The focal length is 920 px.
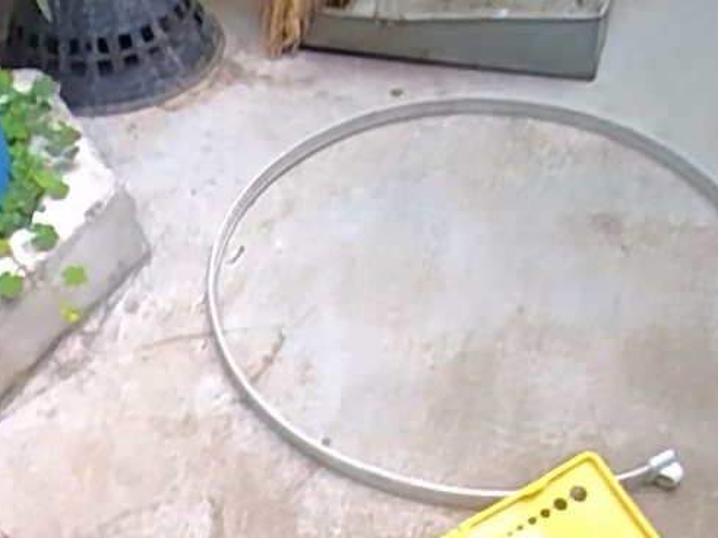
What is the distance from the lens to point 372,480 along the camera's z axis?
562mm

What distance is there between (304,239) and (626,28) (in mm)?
389

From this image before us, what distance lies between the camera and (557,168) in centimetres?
77.7

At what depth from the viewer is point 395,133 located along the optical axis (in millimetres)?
824

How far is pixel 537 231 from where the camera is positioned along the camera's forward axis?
2.388 ft

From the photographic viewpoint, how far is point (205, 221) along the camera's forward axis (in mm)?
758

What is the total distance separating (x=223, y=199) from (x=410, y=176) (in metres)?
0.160

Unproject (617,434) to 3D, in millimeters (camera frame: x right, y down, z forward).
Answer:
(162, 104, 579)

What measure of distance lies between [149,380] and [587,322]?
12.19 inches

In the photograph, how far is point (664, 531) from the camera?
0.528m

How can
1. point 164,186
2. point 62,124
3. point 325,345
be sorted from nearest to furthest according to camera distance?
1. point 325,345
2. point 62,124
3. point 164,186

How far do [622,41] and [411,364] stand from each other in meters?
0.426

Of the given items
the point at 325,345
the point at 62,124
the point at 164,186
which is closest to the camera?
the point at 325,345

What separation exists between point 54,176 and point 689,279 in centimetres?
47.3

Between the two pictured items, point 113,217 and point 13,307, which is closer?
point 13,307

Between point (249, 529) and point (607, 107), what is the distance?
0.508 metres

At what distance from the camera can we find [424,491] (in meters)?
0.548

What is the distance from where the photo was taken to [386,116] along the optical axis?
0.837m

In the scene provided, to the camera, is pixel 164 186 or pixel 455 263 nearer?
pixel 455 263

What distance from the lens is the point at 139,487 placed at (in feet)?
1.896

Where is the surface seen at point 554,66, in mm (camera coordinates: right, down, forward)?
(185, -191, 873)

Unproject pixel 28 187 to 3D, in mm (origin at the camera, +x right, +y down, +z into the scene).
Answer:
(-241, -59, 670)

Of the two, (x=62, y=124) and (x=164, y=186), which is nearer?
(x=62, y=124)
